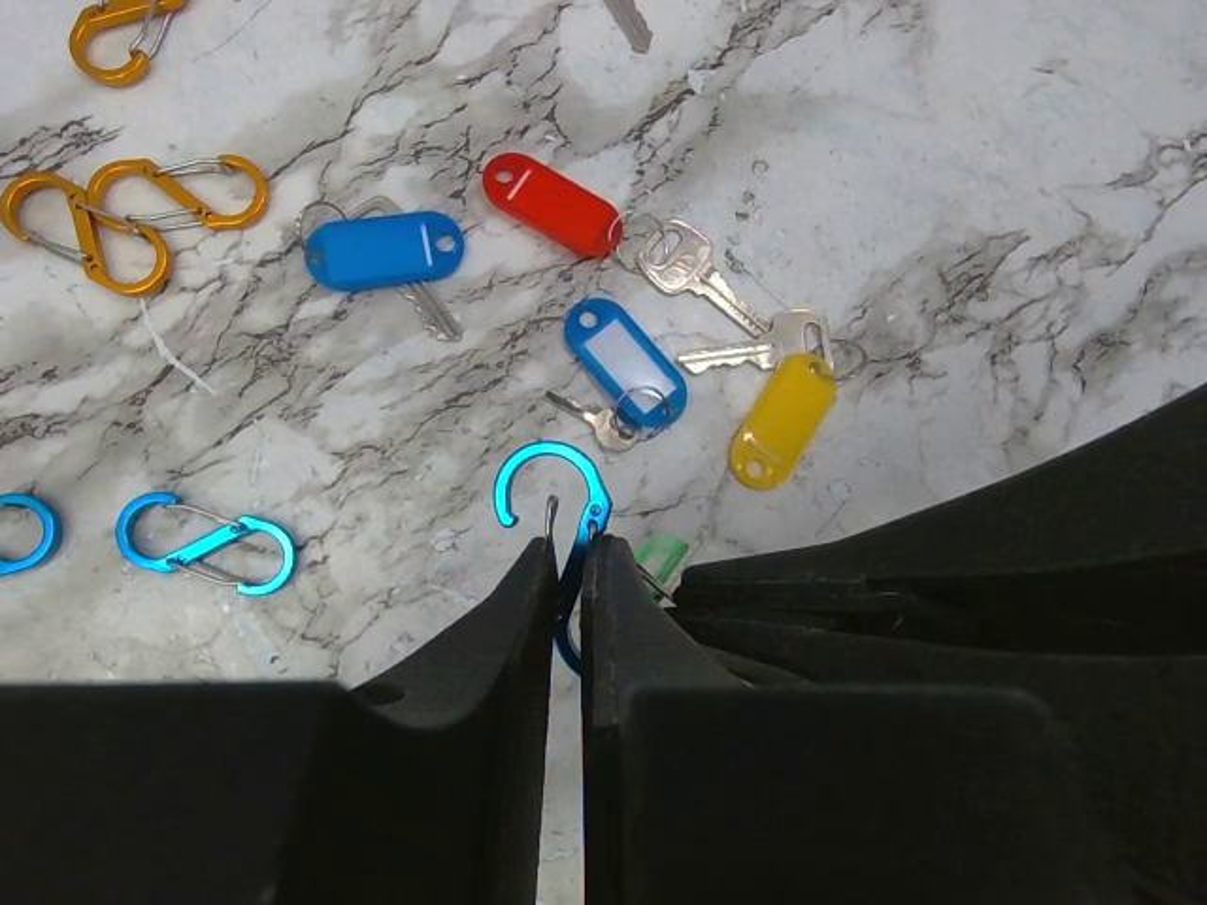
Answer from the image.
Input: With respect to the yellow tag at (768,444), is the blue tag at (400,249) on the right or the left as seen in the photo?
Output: Left.
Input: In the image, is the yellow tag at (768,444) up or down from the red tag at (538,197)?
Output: Down.
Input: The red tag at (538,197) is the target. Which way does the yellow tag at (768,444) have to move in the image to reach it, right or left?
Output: Left.
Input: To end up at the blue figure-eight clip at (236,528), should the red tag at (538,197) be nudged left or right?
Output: Left.
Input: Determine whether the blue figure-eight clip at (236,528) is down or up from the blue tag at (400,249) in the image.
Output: Down.
